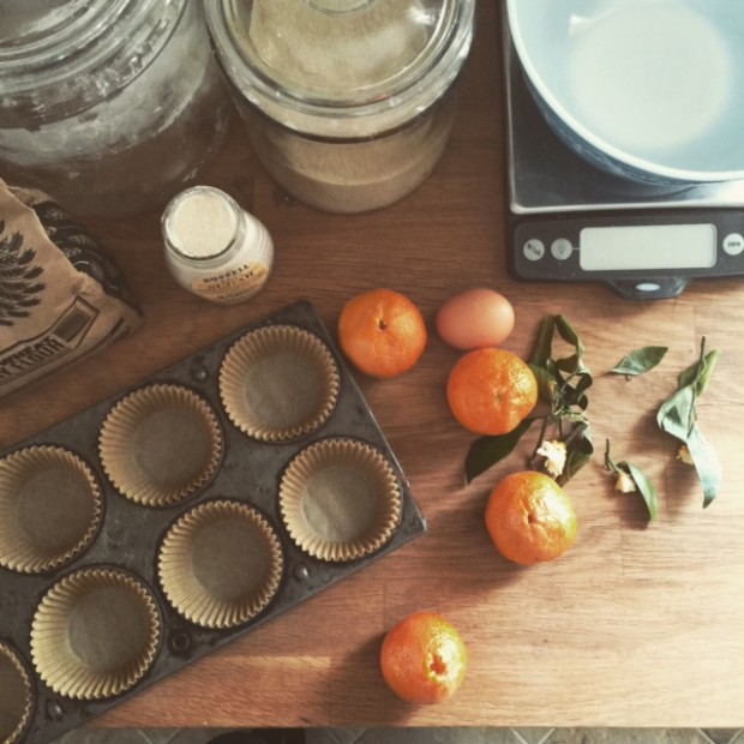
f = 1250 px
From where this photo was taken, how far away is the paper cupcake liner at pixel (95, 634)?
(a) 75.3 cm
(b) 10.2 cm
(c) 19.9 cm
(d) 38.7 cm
a
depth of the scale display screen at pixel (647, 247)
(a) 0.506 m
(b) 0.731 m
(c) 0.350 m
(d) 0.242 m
b
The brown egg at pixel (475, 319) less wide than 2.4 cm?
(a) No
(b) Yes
a
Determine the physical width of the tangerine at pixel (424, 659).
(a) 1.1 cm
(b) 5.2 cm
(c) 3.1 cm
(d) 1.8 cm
b
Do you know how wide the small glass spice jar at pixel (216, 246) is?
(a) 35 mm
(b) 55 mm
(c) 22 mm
b
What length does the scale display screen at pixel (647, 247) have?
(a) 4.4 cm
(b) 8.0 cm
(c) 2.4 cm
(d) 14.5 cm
b
